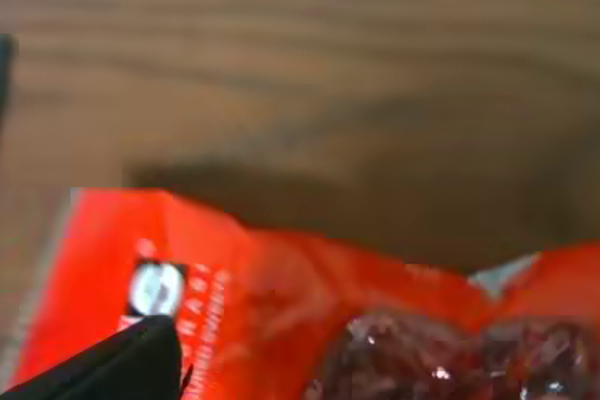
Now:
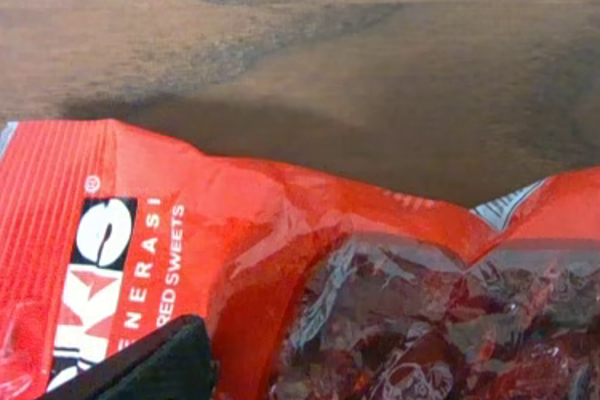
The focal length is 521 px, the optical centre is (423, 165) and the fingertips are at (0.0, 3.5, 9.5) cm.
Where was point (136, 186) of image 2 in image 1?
[184, 252]
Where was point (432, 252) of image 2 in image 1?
[436, 324]
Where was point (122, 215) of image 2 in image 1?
[172, 277]
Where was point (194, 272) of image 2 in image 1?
[233, 334]
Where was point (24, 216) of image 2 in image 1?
[86, 272]
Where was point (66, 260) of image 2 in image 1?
[120, 312]
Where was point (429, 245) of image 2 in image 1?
[433, 319]
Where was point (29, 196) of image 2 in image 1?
[91, 254]
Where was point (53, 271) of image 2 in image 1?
[110, 321]
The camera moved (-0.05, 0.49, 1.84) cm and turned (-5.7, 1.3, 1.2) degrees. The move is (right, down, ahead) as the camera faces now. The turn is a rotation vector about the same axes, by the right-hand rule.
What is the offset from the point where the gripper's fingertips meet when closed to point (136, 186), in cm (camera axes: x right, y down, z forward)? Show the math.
Match in image 1: (184, 252)
Lens distortion: small
With the camera's turn undone = (184, 252) rotated by (5.7, -1.3, -1.2) degrees = (174, 205)
Parallax in x = 174 − 136 = 38 px
Pixels from centre = 174 − 423 = -249 px
Depth = (focal length × move right − pixels from centre × move ahead) / parallax = (521 × (-0.05) − (-249) × 1.84) / 38 = (-26.05 − (-458.16)) / 38 = 432.11 / 38 = 11.4 cm
Right of the camera = (x − centre x) × depth / focal length = (136 − 423) × 11.4 / 521 = -6.3 cm
Down from the camera = (y − centre y) × depth / focal length = (186 − 165) × 11.4 / 521 = 0.5 cm
Offset = (right, down, depth) − fingertips = (-6.3, 0.5, 11.4) − (0.0, 3.5, 9.5) = (-6.3, -3.0, 1.9) cm
Between the fingers? no
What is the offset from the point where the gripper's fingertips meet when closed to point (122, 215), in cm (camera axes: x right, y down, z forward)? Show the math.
Match in image 1: (172, 277)
Lens distortion: small
With the camera's turn undone = (172, 277) rotated by (5.7, -1.3, -1.2) degrees = (163, 230)
Parallax in x = 163 − 122 = 41 px
Pixels from centre = 163 − 423 = -260 px
Depth = (focal length × move right − pixels from centre × move ahead) / parallax = (521 × (-0.05) − (-260) × 1.84) / 41 = (-26.05 − (-478.4)) / 41 = 452.35 / 41 = 11.0 cm
Right of the camera = (x − centre x) × depth / focal length = (122 − 423) × 11.0 / 521 = -6.4 cm
Down from the camera = (y − centre y) × depth / focal length = (215 − 165) × 11.0 / 521 = 1.1 cm
Offset = (right, down, depth) − fingertips = (-6.4, 1.1, 11.0) − (0.0, 3.5, 9.5) = (-6.4, -2.4, 1.5) cm
Between the fingers? no
